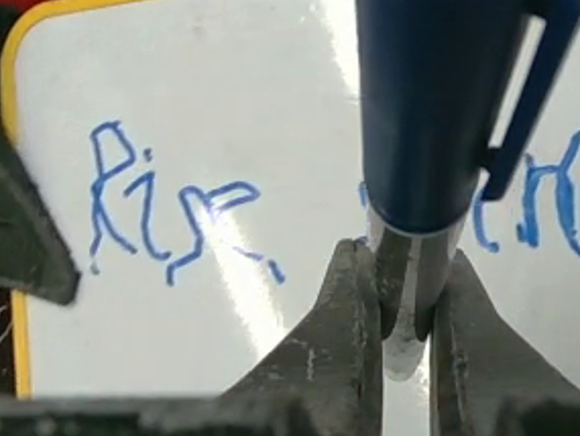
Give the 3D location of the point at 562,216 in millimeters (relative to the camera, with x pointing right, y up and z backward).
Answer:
(78, 0, -219)

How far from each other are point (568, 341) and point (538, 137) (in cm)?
5.9

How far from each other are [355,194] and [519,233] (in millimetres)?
55

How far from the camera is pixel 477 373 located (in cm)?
8.6

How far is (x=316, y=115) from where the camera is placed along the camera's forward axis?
259mm

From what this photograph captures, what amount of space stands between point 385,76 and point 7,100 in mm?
295

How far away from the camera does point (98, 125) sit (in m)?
0.30

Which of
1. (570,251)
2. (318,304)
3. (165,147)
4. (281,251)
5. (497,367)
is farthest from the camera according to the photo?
(165,147)

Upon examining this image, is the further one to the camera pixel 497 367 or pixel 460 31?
pixel 497 367

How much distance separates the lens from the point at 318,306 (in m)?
0.11

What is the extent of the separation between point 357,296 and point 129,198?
0.19 meters

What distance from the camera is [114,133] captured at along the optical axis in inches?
11.83

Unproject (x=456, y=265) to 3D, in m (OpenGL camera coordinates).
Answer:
(0.026, -0.008, -0.125)

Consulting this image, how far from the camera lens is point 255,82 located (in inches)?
10.61

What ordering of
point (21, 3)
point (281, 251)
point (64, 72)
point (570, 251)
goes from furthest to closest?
point (21, 3)
point (64, 72)
point (281, 251)
point (570, 251)

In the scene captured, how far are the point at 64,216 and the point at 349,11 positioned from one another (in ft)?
0.45

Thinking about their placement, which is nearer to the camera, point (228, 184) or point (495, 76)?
point (495, 76)

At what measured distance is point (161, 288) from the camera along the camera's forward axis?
11.55 inches

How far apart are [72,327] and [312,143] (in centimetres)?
12.0

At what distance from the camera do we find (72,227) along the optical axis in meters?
0.31

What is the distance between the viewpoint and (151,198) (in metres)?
0.29

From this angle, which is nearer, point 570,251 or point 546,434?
point 546,434

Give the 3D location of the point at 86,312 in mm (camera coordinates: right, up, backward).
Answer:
(-73, -34, -311)
